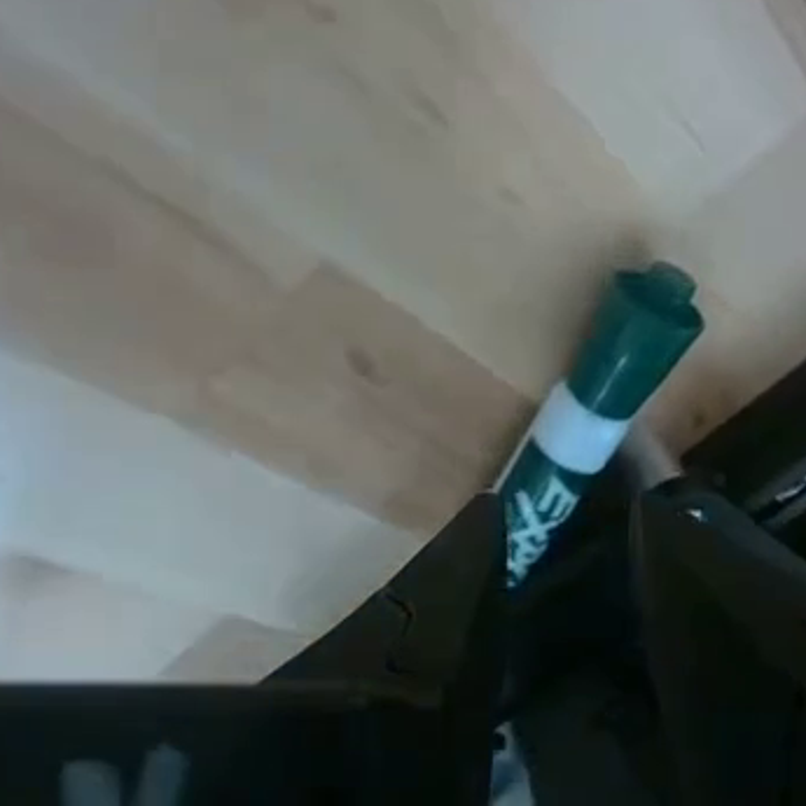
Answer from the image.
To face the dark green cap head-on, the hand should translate 1.5 cm right and 1.9 cm up.
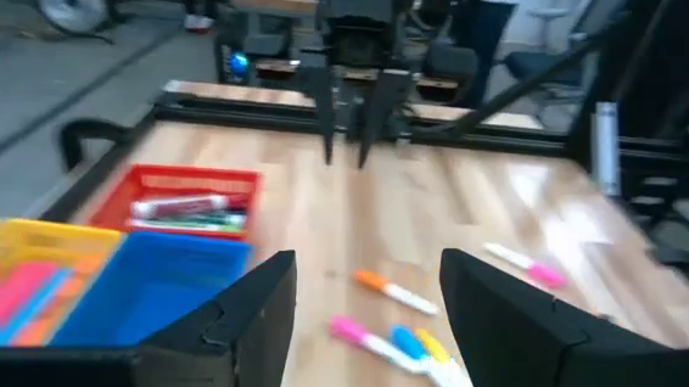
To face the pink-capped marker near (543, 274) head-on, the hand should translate 21.8 cm right and 16.9 cm down.
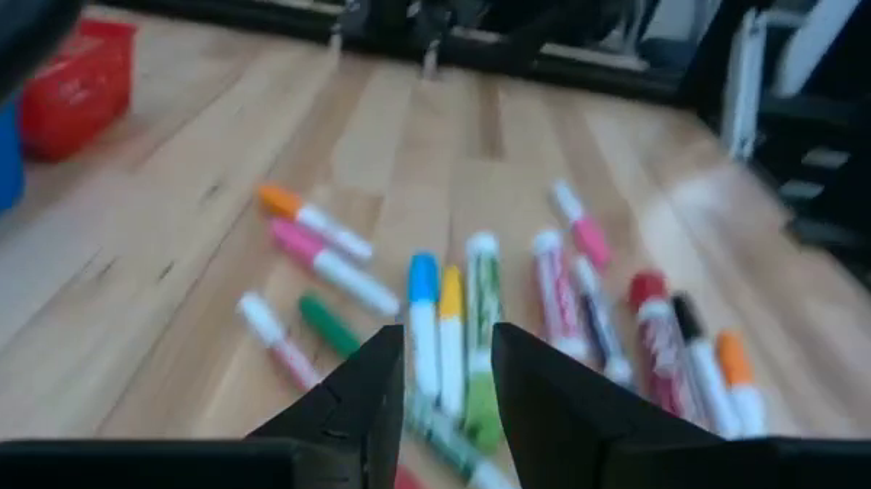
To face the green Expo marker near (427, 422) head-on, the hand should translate 0.4 cm left and 6.0 cm down.
